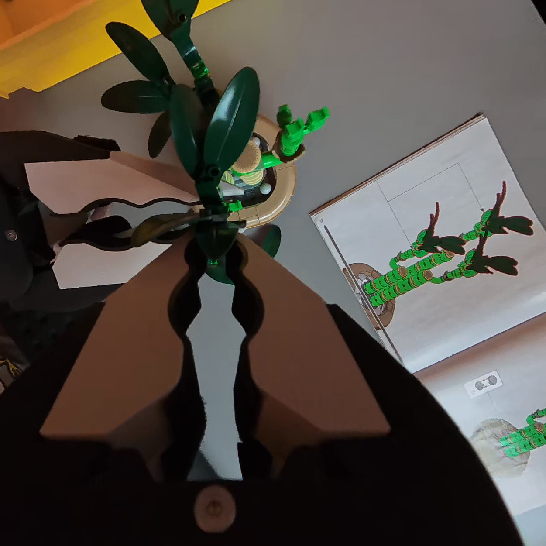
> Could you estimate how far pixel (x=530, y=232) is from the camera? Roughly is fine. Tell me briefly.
0.37 meters from the camera.
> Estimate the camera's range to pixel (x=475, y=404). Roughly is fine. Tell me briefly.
Somewhere near 0.40 meters.
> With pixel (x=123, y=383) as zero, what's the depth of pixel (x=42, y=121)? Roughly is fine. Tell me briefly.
About 0.26 meters further away.
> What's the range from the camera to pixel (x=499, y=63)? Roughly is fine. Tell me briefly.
0.34 meters, roughly.
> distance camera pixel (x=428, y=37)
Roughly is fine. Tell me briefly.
0.34 meters.
